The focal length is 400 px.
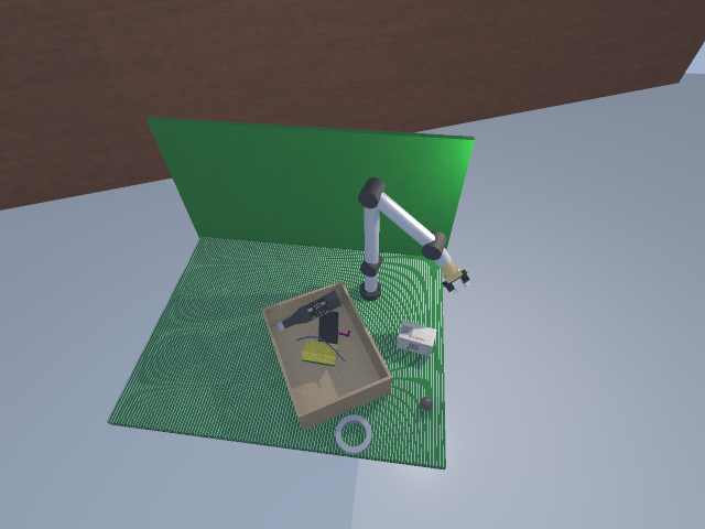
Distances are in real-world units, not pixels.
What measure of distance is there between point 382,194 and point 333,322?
515 millimetres

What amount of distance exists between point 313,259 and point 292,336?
1.204ft

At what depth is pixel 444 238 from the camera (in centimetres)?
123.4

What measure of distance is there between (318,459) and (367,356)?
3.080ft

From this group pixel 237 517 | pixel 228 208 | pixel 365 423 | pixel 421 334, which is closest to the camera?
pixel 365 423

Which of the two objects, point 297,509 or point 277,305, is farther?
point 297,509

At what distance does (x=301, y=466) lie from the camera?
1983 mm

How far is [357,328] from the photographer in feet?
4.630

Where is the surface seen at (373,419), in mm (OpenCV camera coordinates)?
(67, 481, 1242)

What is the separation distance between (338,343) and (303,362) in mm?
138

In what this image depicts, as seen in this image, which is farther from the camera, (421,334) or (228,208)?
(228,208)

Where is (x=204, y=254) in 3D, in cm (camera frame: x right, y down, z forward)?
(-62.6, -4.4, 168.6)

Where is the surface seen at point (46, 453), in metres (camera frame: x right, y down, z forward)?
(-1.559, 0.964, 2.036)

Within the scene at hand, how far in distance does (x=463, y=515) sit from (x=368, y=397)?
106.6 cm

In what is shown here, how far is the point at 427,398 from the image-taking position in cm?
124.1

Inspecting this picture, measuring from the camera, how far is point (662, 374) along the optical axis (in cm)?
226.8

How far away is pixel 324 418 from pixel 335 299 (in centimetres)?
39.1

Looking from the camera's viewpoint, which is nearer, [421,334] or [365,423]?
[365,423]

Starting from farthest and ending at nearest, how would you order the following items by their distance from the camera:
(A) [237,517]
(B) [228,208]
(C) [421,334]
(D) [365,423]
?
1. (A) [237,517]
2. (B) [228,208]
3. (C) [421,334]
4. (D) [365,423]

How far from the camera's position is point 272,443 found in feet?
3.936

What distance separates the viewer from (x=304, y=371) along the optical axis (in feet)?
4.400

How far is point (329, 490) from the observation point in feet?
6.280

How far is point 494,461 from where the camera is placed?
1.989 meters
